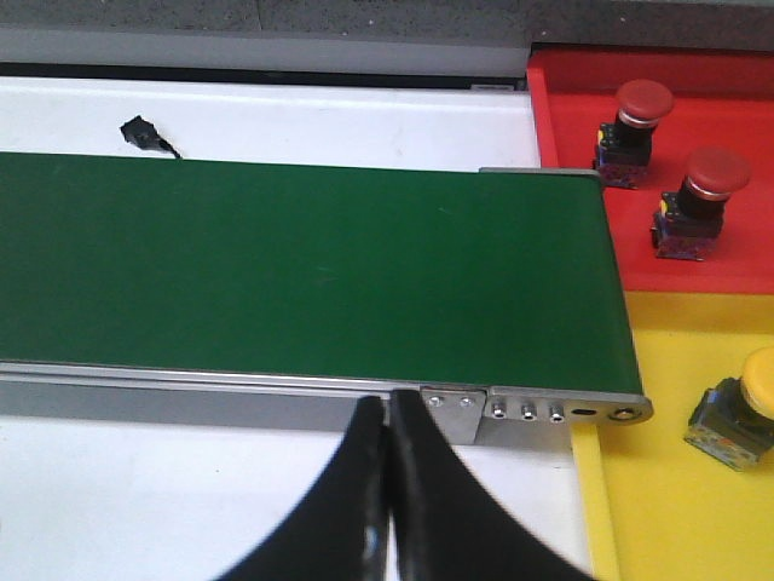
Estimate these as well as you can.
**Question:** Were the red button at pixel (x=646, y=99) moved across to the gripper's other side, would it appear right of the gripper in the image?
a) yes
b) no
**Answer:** b) no

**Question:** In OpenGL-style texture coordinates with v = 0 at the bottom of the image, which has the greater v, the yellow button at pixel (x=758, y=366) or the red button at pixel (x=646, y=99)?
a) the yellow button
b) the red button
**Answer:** b) the red button

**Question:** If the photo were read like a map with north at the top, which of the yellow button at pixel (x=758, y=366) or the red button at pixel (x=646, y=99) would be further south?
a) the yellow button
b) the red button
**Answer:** a) the yellow button

